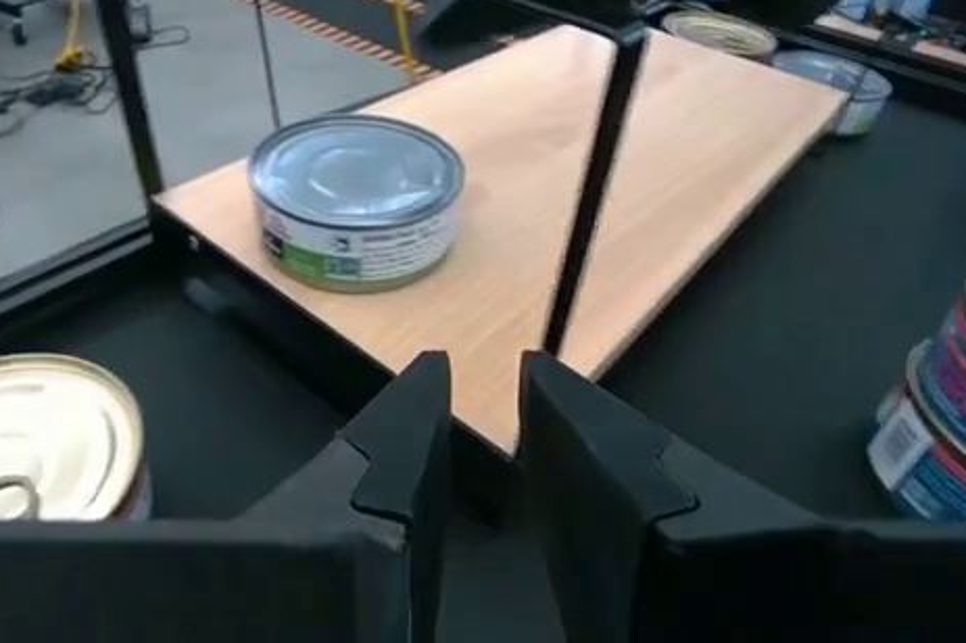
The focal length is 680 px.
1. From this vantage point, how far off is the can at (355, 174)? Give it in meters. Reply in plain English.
Around 0.27 m.
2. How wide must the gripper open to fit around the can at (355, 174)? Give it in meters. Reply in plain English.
It measures about 0.08 m.
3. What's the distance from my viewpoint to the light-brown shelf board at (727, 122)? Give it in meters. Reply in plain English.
About 0.41 m.
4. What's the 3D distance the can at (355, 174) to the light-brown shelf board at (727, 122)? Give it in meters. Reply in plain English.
They're about 0.26 m apart.
